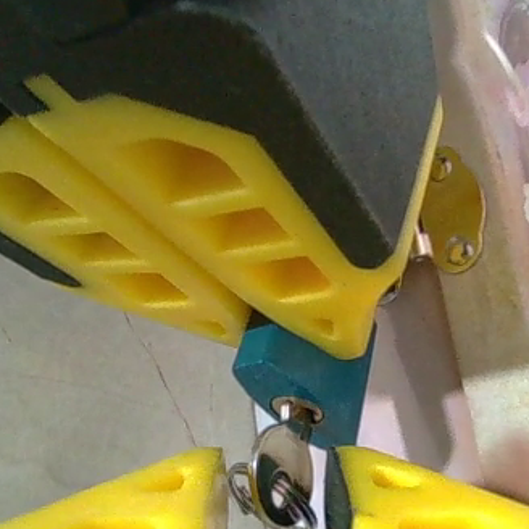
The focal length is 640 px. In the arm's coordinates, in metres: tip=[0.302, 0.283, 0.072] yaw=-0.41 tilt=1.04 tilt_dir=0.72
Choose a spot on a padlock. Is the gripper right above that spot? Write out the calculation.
Padlock: at (302, 378)
Going straight down, the gripper lands at: (280, 481)
Error right in the picture ≈ -0.002 m
Error up in the picture ≈ 0.014 m
Picture right, in the arm's axes = (cos(yaw), sin(yaw)) = (cos(-0.41), sin(-0.41)) = (0.917, -0.399)
Picture up, in the arm's axes = (-sin(yaw), cos(yaw)) = (0.399, 0.917)
Move = error right × picture right + error up × picture up = -0.002 × (0.917, -0.399) + 0.014 × (0.399, 0.917) = (0.004, 0.014) m
New position = tip + move = (0.302, 0.283) + (0.004, 0.014) = (0.306, 0.297) m
Length of the move = √(0.004² + 0.014²) = 0.015 m
Lined up (within 0.02 m)? 0.015 < 0.02, so yes
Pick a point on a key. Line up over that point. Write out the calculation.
Key: at (284, 463)
Going straight down, the gripper lands at: (280, 481)
Error right in the picture ≈ -0.001 m
Error up in the picture ≈ 0.002 m
Picture right, in the arm's axes = (cos(yaw), sin(yaw)) = (cos(-0.41), sin(-0.41)) = (0.917, -0.399)
Picture up, in the arm's axes = (-sin(yaw), cos(yaw)) = (0.399, 0.917)
Move = error right × picture right + error up × picture up = -0.001 × (0.917, -0.399) + 0.002 × (0.399, 0.917) = (0.000, 0.002) m
New position = tip + move = (0.302, 0.283) + (0.000, 0.002) = (0.302, 0.285) m
Length of the move = √(0.000² + 0.002²) = 0.002 m
Lined up to begin with (within 0.02 m)? 0.002 < 0.02, so yes
